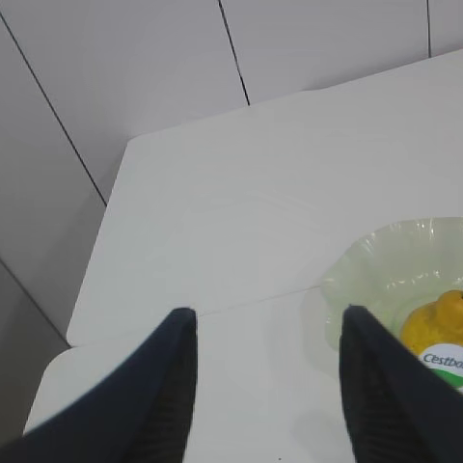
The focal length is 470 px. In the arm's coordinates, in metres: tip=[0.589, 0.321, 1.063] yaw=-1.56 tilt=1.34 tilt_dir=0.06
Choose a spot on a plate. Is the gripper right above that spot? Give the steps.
Plate: at (374, 261)
Spot straight below the gripper: below the picture
Gap right in the picture ≈ 0.069 m
Gap up in the picture ≈ 0.311 m
Picture right, in the arm's axes = (cos(yaw), sin(yaw)) = (cos(-1.56), sin(-1.56)) = (0.011, -1.000)
Picture up, in the arm's axes = (-sin(yaw), cos(yaw)) = (1.000, 0.011)
Move = gap right × picture right + gap up × picture up = 0.069 × (0.011, -1.000) + 0.311 × (1.000, 0.011) = (0.312, -0.066) m
Goal = tip + move = (0.589, 0.321) + (0.312, -0.066) = (0.901, 0.255) m
Length of the move = √(0.312² + (-0.066)²) = 0.319 m
Lined up (within 0.02 m)? 0.319 ≥ 0.02, so no
